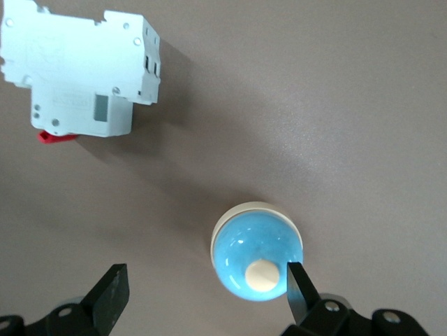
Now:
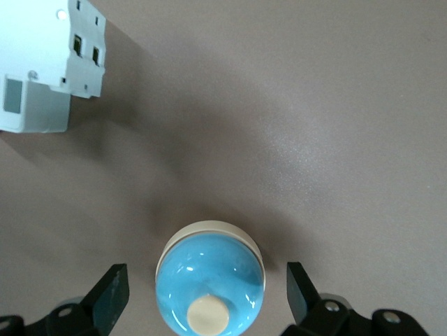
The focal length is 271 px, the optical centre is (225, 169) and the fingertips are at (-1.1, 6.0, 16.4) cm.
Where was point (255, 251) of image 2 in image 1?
[292, 223]
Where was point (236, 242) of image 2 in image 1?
[276, 217]
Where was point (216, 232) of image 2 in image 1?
[259, 210]
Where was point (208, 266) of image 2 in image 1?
[256, 238]
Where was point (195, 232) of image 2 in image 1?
[242, 212]
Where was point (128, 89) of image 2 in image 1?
[179, 95]
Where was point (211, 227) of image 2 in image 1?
[255, 207]
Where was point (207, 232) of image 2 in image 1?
[251, 210]
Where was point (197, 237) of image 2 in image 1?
[244, 216]
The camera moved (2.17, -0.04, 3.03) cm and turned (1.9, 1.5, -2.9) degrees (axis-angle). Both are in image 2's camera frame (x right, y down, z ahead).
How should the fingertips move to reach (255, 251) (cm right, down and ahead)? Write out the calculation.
Same point in image 1: (292, 223)
Lens distortion: small
Corrected for the turn = (292, 223) rotated by (-1.9, -1.5, 2.9) degrees = (282, 235)
Disparity in x = 282 - 255 = 27 px
Pixels from centre = 282 - 225 = 57 px
Depth = (focal length * move right - pixels from centre * move ahead) / disparity = (271 * 2.17 - 57 * 3.03) / 27 = (588.07 - 172.71) / 27 = 415.36 / 27 = 15.4 cm
Right of the camera = (x - centre x) * depth / focal length = (255 - 225) * 15.4 / 271 = 1.7 cm
Down from the camera = (y - centre y) * depth / focal length = (251 - 169) * 15.4 / 271 = 4.7 cm
From the fingertips = (right, down, depth) - fingertips = (1.7, 4.7, 15.4) - (-1.1, 6.0, 16.4) = (2.8, -1.3, -1.0) cm
Would the fingertips close on that exact spot? maybe
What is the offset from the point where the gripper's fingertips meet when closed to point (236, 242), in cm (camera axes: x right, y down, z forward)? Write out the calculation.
Same point in image 1: (276, 217)
Lens distortion: small
Corrected for the turn = (276, 217) rotated by (-1.9, -1.5, 2.9) degrees = (266, 228)
Disparity in x = 266 - 236 = 30 px
Pixels from centre = 266 - 225 = 41 px
Depth = (focal length * move right - pixels from centre * move ahead) / disparity = (271 * 2.17 - 41 * 3.03) / 30 = (588.07 - 124.23) / 30 = 463.84 / 30 = 15.5 cm
Right of the camera = (x - centre x) * depth / focal length = (236 - 225) * 15.5 / 271 = 0.6 cm
Down from the camera = (y - centre y) * depth / focal length = (242 - 169) * 15.5 / 271 = 4.2 cm
From the fingertips = (right, down, depth) - fingertips = (0.6, 4.2, 15.5) - (-1.1, 6.0, 16.4) = (1.7, -1.8, -0.9) cm
Would the fingertips close on that exact spot? no
